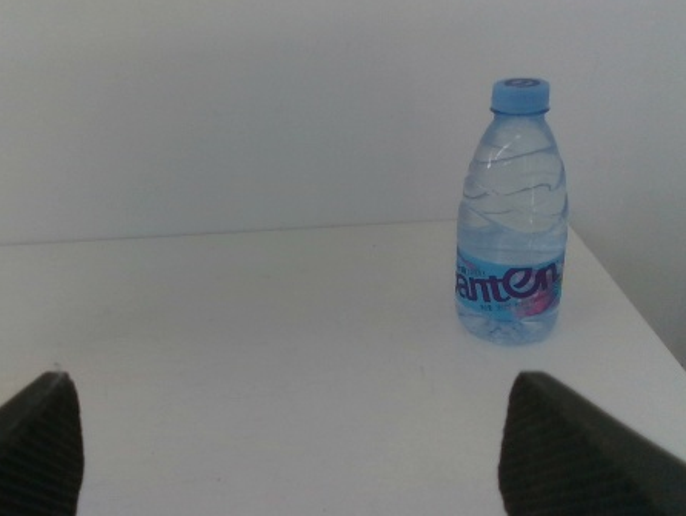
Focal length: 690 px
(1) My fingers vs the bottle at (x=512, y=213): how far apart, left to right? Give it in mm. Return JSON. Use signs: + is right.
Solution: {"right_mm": 148}
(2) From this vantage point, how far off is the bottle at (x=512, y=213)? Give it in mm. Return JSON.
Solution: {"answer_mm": 418}
